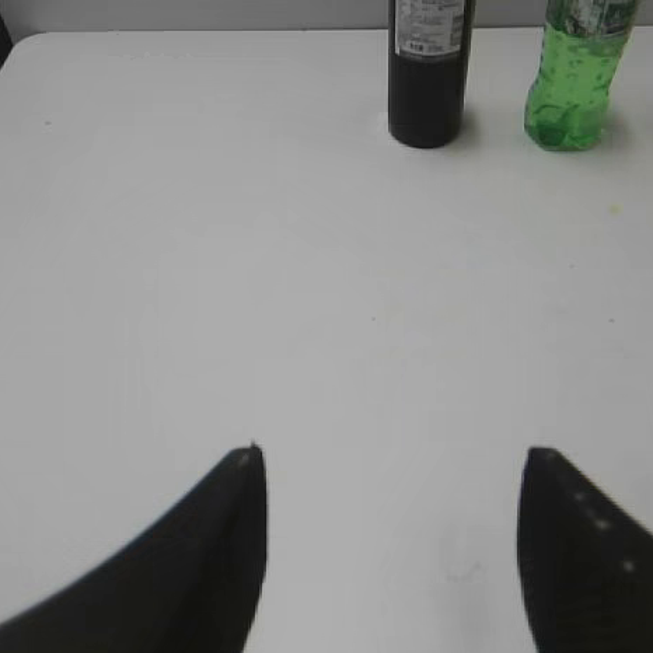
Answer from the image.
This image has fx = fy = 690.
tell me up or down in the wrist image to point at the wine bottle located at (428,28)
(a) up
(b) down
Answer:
a
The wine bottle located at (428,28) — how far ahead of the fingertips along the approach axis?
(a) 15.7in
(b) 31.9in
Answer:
a
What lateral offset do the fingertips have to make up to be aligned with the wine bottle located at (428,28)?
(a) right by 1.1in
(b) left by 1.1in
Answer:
a
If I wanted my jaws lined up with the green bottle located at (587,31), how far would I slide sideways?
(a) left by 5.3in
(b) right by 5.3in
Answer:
b
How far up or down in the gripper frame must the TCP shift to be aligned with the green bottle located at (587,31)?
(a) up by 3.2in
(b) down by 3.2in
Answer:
a
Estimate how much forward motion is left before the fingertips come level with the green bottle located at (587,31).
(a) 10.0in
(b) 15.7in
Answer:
b
